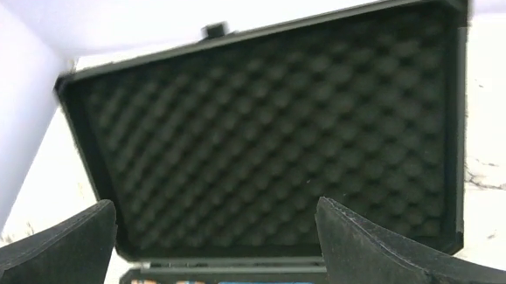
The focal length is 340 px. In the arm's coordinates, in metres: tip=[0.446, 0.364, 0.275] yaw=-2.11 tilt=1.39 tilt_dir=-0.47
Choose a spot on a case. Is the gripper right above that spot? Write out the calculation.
Case: pixel (215, 140)
Going straight down, the gripper lands at: (301, 282)
Error right in the image ≈ -0.051 m
Error up in the image ≈ 0.117 m
Image right, in the arm's axes = (cos(yaw), sin(yaw)) = (cos(-2.11), sin(-2.11)) = (-0.513, -0.858)
Image up, in the arm's axes = (-sin(yaw), cos(yaw)) = (0.858, -0.513)
Move = error right · image right + error up · image up = -0.051 · (-0.513, -0.858) + 0.117 · (0.858, -0.513) = (0.127, -0.016) m
Goal = tip + move = (0.446, 0.364) + (0.127, -0.016) = (0.573, 0.348) m
Distance to move = √(0.127² + (-0.016)²) = 0.128 m
Lined up (within 0.02 m)? 0.128 ≥ 0.02, so no
